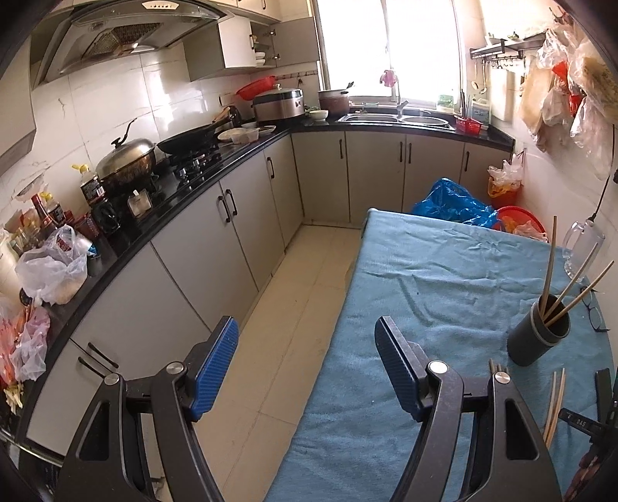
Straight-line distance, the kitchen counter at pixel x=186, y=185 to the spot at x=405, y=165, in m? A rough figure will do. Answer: 1.19 m
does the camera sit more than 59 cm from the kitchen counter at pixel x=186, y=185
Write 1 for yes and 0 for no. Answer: 1
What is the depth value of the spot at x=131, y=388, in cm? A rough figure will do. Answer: 6 cm
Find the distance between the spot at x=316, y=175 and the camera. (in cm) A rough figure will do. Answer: 153 cm
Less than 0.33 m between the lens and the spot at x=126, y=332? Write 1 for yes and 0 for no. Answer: 0
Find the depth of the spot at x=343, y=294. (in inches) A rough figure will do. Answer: 51 in
